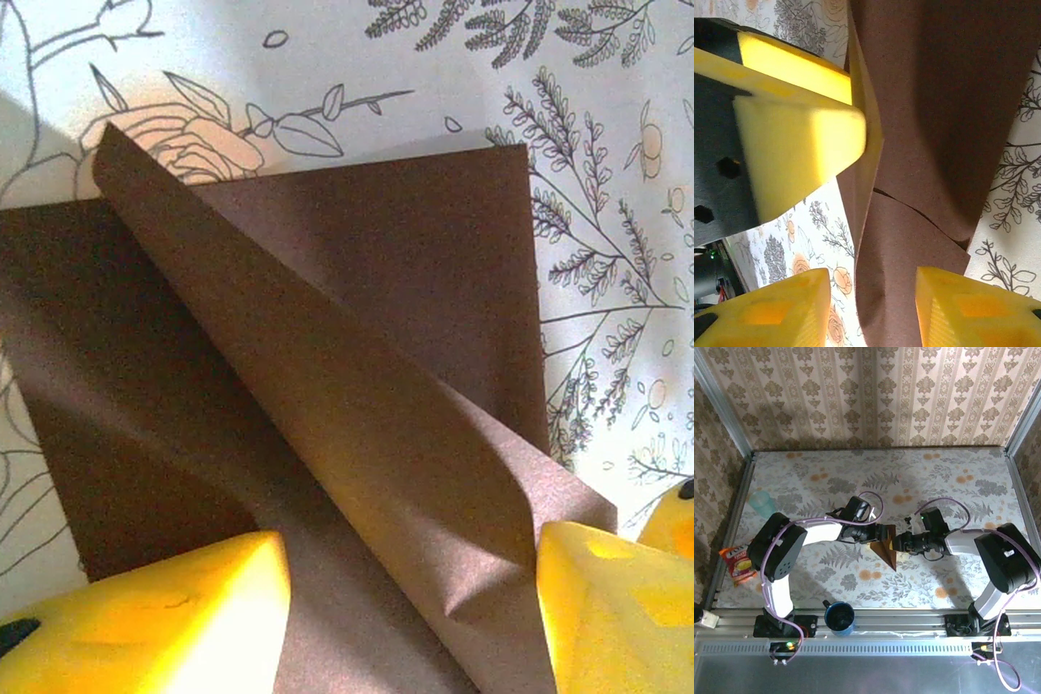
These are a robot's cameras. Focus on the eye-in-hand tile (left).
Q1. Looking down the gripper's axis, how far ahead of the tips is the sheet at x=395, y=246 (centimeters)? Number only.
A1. 2.7

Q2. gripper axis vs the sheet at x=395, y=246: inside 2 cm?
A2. nope

